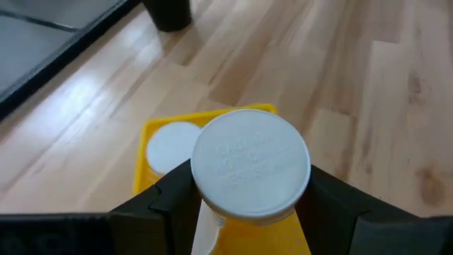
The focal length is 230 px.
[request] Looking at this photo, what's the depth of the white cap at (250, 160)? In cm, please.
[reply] Close to 8.3 cm.
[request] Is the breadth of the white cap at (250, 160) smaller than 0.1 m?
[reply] Yes.
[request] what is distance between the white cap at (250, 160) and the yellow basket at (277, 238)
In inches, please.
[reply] Close to 4.9 in.
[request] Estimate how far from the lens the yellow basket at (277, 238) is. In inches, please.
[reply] Depth: 7.0 in.
